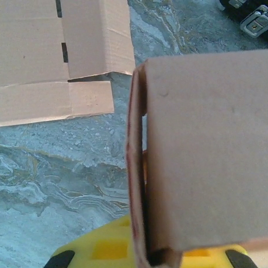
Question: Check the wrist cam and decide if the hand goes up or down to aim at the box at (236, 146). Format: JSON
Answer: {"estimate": "up"}

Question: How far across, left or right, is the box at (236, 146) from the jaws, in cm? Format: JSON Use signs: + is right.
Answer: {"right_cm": 2}

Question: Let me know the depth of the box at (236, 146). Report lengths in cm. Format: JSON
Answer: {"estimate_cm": 5}

